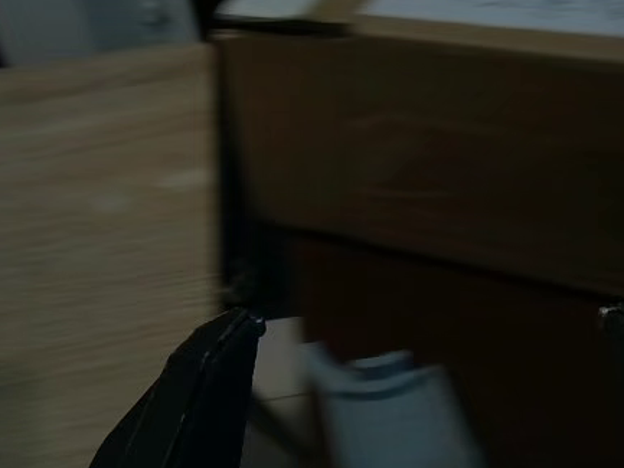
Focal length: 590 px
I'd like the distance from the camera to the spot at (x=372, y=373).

25cm.

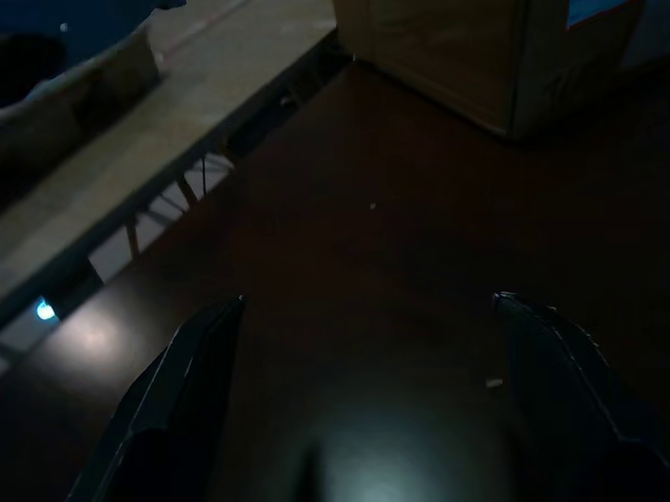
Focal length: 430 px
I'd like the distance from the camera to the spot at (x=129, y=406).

7cm.

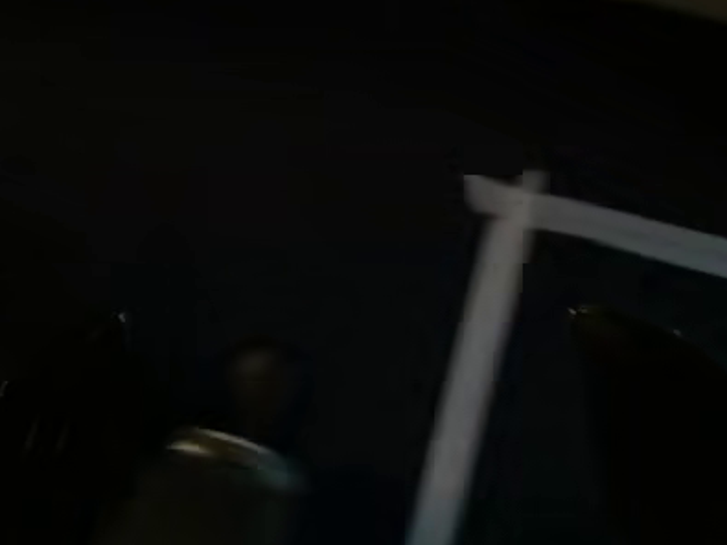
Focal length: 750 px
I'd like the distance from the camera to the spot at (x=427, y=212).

66cm.

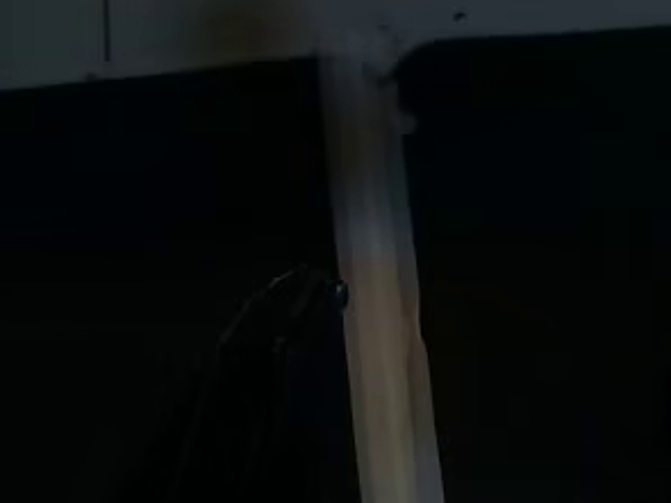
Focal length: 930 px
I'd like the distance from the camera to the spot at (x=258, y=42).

74cm.

